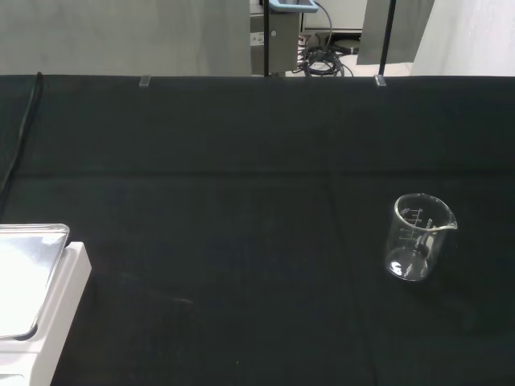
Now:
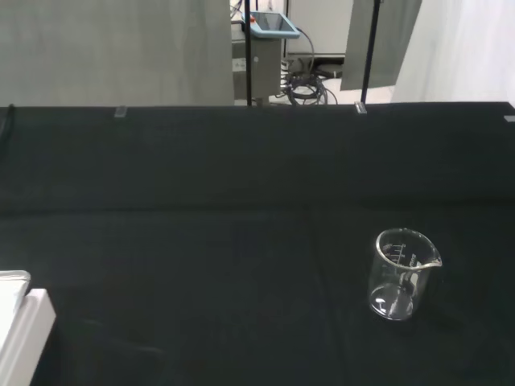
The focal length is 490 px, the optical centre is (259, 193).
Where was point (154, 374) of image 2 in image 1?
[184, 322]
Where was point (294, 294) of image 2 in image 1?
[313, 255]
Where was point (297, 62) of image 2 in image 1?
[314, 37]
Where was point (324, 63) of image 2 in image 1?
[341, 39]
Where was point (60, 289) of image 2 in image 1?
[93, 244]
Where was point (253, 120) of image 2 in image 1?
[274, 91]
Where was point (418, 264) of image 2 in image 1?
[434, 227]
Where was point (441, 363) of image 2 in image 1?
[453, 319]
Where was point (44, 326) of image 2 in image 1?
[82, 276]
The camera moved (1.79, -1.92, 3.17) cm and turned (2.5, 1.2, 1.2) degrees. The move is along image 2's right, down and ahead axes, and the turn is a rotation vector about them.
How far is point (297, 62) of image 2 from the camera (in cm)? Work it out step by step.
Same point in image 1: (314, 37)
Lens distortion: small
Corrected for the turn = (314, 37) rotated by (-2.5, -1.2, -1.2) degrees = (300, 60)
Shift in x = 300 - 297 = 3 px, too small to triangulate
Depth by eye ≈ 265.6 cm
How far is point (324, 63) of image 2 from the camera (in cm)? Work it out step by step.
Same point in image 1: (341, 39)
Lens distortion: small
Corrected for the turn = (341, 39) rotated by (-2.5, -1.2, -1.2) degrees = (327, 61)
Shift in x = 327 - 324 = 3 px, too small to triangulate
Depth by eye ≈ 267.7 cm
